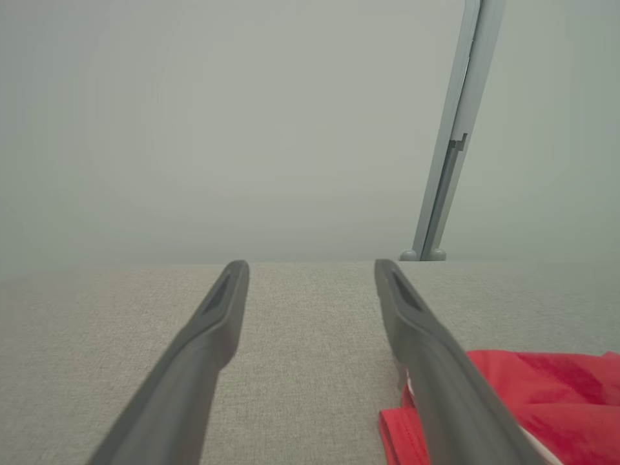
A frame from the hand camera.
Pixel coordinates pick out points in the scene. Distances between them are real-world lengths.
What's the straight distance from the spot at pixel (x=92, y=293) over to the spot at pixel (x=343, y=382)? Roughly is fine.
278 millimeters
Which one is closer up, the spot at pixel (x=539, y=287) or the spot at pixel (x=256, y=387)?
the spot at pixel (x=256, y=387)
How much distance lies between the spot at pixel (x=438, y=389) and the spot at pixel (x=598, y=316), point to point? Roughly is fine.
369 millimeters
